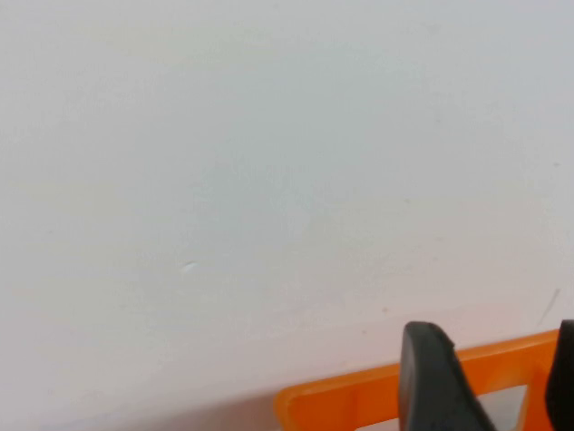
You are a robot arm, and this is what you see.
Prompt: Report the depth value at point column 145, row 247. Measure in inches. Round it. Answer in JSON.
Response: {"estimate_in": 9}

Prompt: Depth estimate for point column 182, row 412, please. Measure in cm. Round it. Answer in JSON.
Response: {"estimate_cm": 27}

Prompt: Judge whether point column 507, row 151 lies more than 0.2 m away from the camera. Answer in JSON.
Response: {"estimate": true}

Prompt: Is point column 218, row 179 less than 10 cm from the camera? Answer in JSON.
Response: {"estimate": false}

